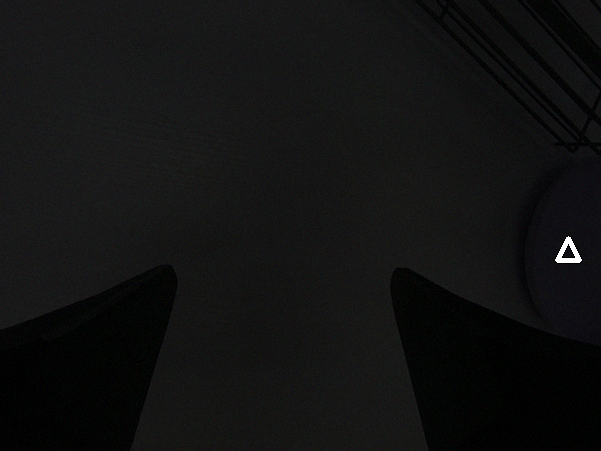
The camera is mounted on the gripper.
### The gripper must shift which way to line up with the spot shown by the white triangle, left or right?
right

